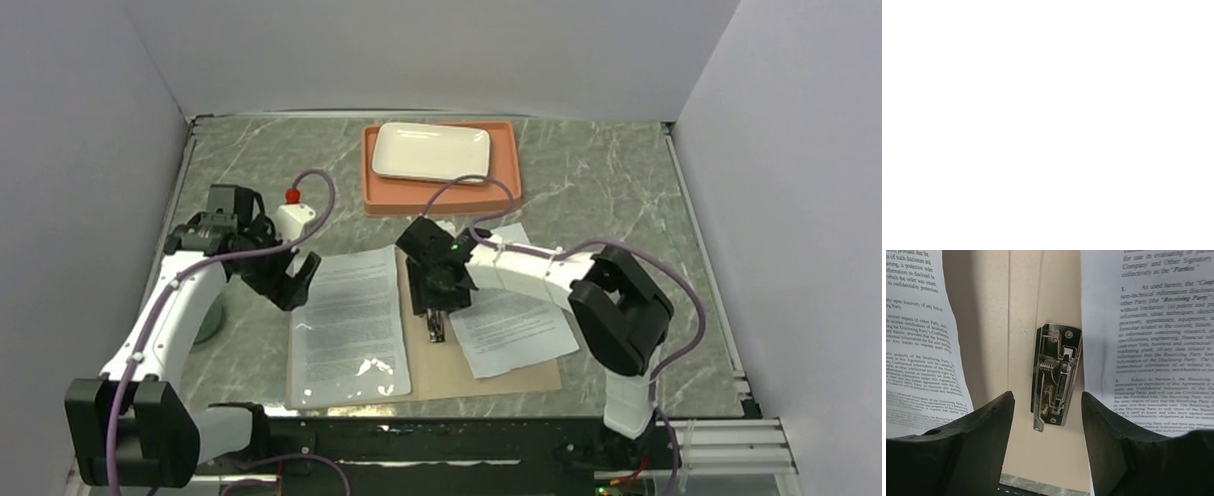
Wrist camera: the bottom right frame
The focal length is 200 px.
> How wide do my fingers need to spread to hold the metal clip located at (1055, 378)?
3.5 cm or so.
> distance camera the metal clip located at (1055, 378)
That's 16.8 cm.
